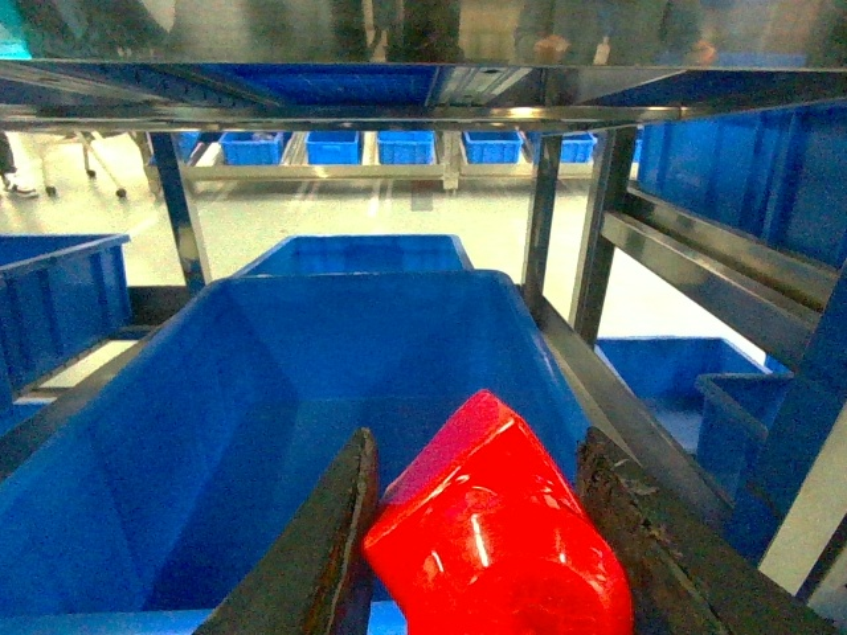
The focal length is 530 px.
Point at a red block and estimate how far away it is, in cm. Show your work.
Location: (496, 531)
Endpoints: (402, 611), (577, 498)
Span in pixels = √((577 - 402)² + (611 - 498)²) = 208 px
True span ≈ 2.9 cm
Depth = focal length · true span / span in pixels = 530 · 2.9 / 208 = 7.4 cm
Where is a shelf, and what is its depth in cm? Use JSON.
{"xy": [582, 265], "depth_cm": 100.4}
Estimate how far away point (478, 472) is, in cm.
7.7
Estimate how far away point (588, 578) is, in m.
0.069
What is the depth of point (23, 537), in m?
0.281
